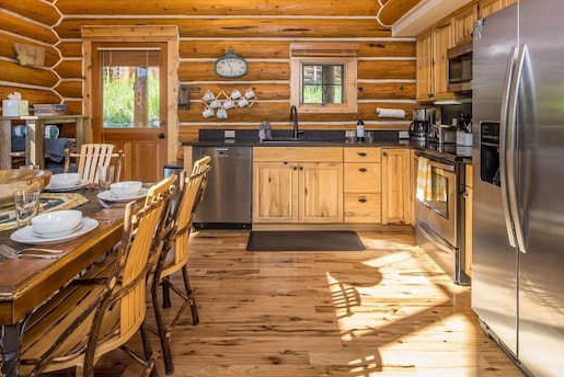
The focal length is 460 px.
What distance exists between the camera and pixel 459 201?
351 centimetres

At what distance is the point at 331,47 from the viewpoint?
565 cm

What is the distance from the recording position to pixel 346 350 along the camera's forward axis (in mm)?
2508

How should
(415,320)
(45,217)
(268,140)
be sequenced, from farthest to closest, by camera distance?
1. (268,140)
2. (415,320)
3. (45,217)

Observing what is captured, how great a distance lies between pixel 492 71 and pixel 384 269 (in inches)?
79.2

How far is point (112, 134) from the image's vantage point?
5904 mm

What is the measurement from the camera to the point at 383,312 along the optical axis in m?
3.00

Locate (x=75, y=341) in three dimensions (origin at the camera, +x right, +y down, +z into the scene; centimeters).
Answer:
(-75, 55, 168)

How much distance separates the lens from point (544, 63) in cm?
190

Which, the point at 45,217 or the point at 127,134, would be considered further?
the point at 127,134

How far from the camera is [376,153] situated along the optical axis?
5140mm

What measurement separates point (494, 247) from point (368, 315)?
923mm

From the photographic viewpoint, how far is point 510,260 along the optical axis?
2257mm

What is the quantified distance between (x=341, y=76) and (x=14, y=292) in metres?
5.06

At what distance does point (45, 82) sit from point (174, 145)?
1.68 metres

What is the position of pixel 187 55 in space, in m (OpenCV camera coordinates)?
(-1.17, -1.66, 5.73)

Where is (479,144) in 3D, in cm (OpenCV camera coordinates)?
(113, -25, 262)

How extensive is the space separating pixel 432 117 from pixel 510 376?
3719mm

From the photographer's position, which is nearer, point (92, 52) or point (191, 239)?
point (191, 239)

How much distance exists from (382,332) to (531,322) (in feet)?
2.86

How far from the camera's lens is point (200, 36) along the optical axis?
5697 mm

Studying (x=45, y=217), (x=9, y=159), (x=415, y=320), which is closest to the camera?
(x=45, y=217)

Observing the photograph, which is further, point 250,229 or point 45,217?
point 250,229
